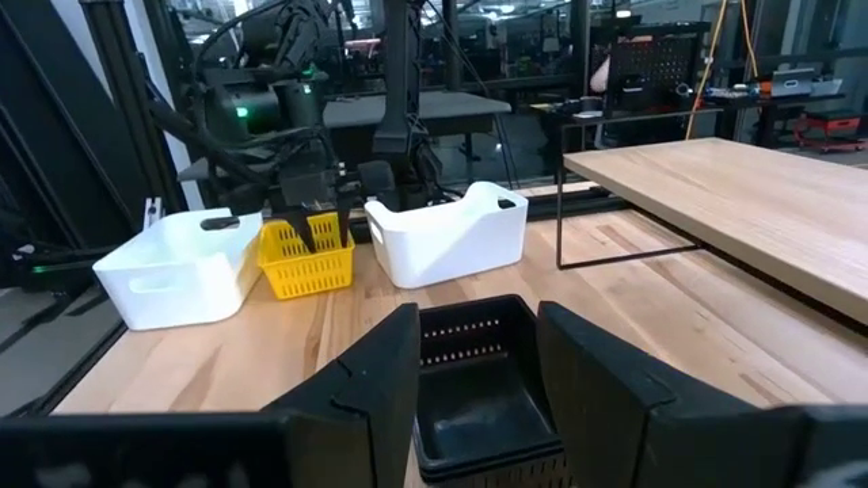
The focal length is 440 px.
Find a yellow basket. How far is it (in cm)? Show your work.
Pixel: (303, 273)
Opposite edges: (258, 263), (353, 249)
Apparent size = sqrt((353 - 258)**2 + (263 - 249)**2) = 96 px
Real size ~ 11.6 cm
Depth = focal length * real size / apparent size = 440 * 11.6 / 96 = 53.2 cm
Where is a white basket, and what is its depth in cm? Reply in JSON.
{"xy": [176, 277], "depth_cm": 47.7}
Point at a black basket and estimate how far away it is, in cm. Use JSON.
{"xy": [490, 415], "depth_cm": 33.3}
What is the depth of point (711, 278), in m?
0.516
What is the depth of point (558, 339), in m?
0.090
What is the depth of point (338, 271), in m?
0.552
